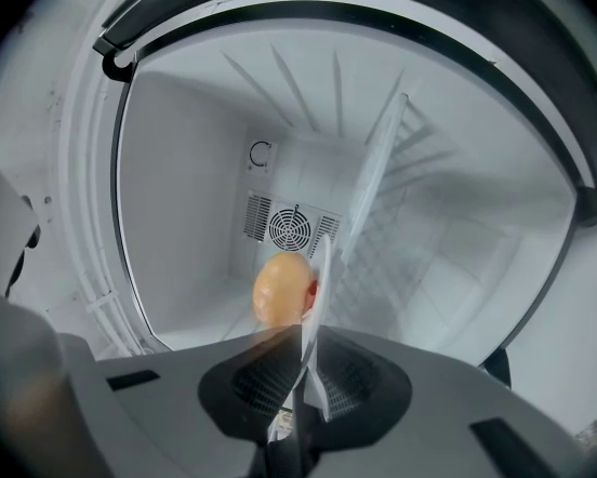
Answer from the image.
### Say the depth of the point at <352, 290>. [inches]
12.6 inches

### Say the depth of the point at <231, 267>. [inches]
14.8 inches

### Say the depth of the point at <295, 318>. [inches]
6.1 inches

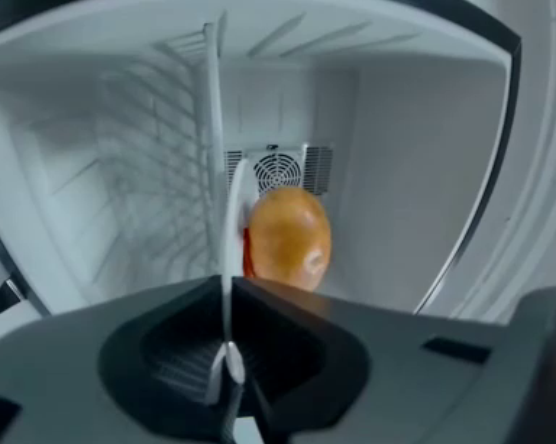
### Say the depth of the white fridge seen at <420, 178>. [inches]
9.6 inches

### Say the depth of the point at <118, 138>. [inches]
9.5 inches

### Say the depth of the point at <332, 22>. [inches]
3.6 inches

